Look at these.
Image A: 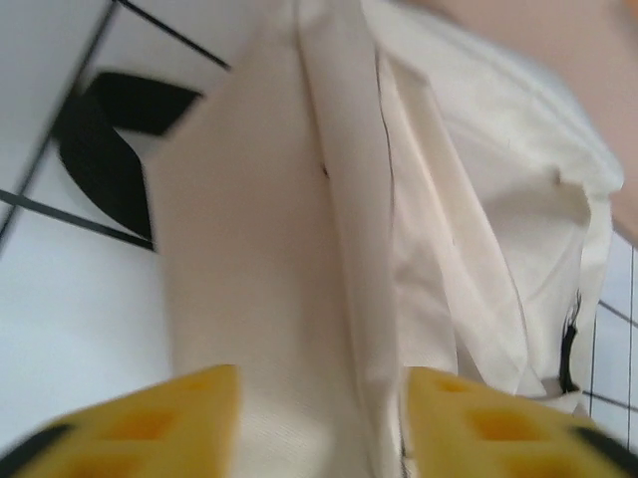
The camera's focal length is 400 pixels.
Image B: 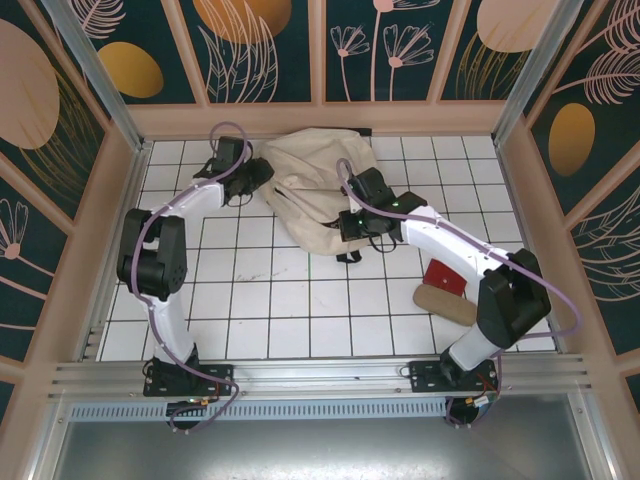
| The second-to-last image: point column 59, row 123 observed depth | 158 mm |
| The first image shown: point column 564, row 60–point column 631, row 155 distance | 158 mm |
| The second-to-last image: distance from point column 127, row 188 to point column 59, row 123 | 37 mm |
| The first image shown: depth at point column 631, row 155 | 390 mm |
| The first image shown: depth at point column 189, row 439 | 61 mm |
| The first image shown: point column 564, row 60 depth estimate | 305 mm |
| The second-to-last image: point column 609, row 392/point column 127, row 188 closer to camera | point column 127, row 188 |
